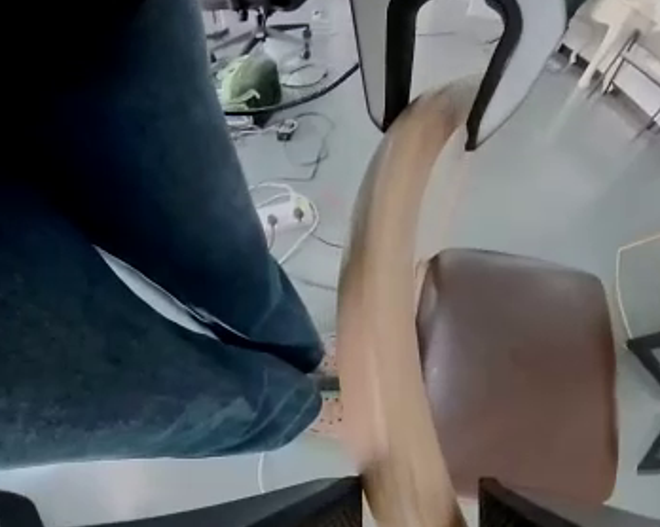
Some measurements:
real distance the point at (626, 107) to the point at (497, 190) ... 81 inches
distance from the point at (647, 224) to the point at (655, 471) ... 48 inches
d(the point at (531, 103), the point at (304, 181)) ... 57 inches
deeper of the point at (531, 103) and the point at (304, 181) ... The point at (531, 103)
